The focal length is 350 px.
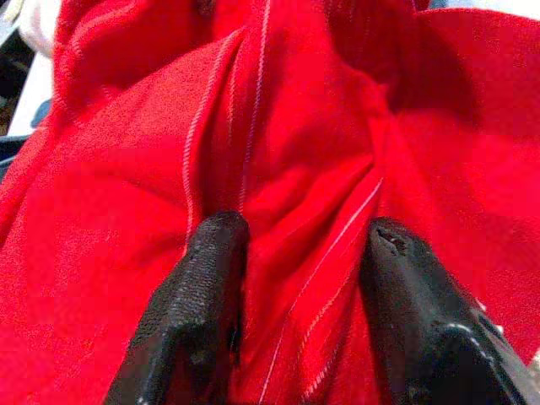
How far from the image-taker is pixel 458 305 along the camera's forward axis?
0.061 meters

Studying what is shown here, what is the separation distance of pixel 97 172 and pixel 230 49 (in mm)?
55

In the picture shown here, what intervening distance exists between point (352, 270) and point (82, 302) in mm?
77

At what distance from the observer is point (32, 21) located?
0.526ft

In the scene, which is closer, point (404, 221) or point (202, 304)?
point (202, 304)

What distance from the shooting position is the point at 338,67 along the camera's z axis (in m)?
0.101

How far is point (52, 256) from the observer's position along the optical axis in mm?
104

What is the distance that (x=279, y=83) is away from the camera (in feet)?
0.316

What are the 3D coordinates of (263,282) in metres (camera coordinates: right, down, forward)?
(-0.003, 0.021, 0.092)

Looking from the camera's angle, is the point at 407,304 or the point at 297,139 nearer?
the point at 407,304

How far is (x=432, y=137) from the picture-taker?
120 millimetres

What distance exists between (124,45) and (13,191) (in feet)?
0.212

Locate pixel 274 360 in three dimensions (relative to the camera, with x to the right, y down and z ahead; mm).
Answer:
(0, 40, 87)

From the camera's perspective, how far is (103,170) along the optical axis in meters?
0.104

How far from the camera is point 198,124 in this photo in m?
0.092

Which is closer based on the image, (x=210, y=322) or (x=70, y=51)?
(x=210, y=322)

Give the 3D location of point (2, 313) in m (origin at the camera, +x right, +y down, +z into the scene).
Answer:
(-0.080, 0.032, 0.100)

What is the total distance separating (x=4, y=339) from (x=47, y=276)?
0.019 metres

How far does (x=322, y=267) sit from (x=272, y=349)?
25 mm

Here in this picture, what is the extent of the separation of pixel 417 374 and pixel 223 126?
0.074 m

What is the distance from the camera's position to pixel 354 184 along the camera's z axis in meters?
0.106
